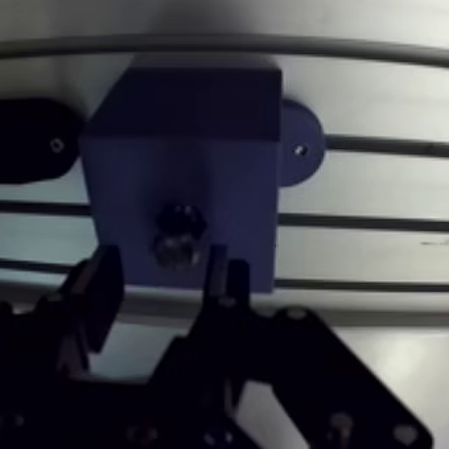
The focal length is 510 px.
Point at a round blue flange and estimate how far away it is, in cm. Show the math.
Pixel: (301, 155)
Edge pixels: (303, 106), (303, 180)
Span in the image = 180 - 106 = 74 px
Real span: about 3.7 cm
Distance = focal length * real span / span in the image = 510 * 3.7 / 74 = 25.5 cm
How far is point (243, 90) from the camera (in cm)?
20.9
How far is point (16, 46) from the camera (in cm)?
23.2
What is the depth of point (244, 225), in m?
0.20
